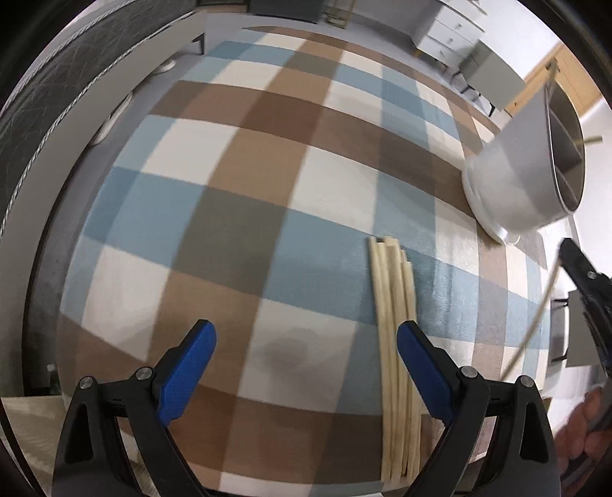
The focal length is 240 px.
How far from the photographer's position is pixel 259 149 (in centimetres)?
16.8

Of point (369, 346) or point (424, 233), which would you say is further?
point (424, 233)

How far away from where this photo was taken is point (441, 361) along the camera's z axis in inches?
2.94

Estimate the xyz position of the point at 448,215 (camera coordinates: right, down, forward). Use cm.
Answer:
(13.6, -4.3, 19.3)

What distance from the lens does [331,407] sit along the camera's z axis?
13.1 centimetres

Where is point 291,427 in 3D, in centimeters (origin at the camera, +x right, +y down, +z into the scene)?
(-0.9, 10.5, 12.2)

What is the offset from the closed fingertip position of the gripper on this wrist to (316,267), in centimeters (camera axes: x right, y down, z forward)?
(0.7, -3.1, 2.2)

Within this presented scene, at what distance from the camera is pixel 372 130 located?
0.200 meters

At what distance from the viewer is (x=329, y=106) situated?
0.199m

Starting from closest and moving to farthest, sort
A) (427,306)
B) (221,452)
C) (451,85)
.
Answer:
1. (221,452)
2. (427,306)
3. (451,85)

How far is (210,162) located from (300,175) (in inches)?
2.75

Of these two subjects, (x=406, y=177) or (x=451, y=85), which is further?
(x=451, y=85)

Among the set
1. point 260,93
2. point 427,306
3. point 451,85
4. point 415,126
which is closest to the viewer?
point 427,306

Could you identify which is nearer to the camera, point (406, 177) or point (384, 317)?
point (384, 317)

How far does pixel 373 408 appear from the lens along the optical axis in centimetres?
13.5

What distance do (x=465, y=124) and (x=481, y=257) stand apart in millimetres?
237

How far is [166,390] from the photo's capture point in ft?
0.198

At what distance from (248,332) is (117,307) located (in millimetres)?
92

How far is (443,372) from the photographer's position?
0.224 feet

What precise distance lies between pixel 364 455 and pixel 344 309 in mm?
113

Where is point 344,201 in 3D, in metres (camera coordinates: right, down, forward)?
(0.029, -0.044, 0.170)

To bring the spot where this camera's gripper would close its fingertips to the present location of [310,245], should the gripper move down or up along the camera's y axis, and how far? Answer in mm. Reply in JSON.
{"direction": "up", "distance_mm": 45}

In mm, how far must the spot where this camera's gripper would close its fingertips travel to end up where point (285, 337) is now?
18

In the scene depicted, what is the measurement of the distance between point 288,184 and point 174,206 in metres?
0.084

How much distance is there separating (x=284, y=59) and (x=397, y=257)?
0.890 feet

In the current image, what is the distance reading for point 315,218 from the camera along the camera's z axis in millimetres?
162

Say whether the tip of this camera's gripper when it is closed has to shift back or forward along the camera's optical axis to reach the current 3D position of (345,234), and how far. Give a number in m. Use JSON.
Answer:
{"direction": "forward", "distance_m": 0.033}
